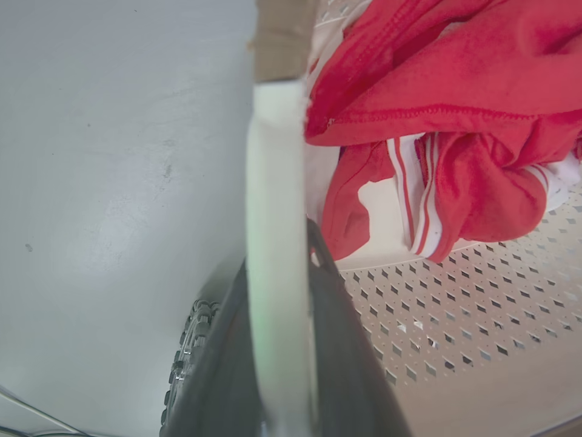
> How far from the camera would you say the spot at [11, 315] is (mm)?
Looks like 454 mm.
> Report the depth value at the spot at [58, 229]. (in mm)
Roughly 417 mm from the viewpoint.
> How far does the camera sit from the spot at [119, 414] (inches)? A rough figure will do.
22 in from the camera.
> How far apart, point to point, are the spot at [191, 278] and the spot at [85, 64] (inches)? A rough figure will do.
Just about 13 in.
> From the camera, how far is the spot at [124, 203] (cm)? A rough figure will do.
It's 42 cm away.
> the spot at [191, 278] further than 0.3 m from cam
yes
